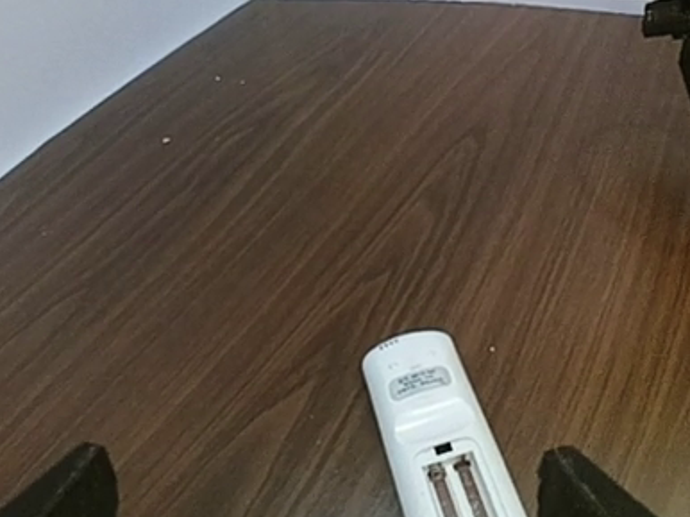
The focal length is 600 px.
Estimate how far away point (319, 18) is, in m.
0.702
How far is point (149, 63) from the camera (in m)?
0.746
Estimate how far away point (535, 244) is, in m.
0.330
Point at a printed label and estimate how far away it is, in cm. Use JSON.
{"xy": [424, 378], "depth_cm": 25.3}
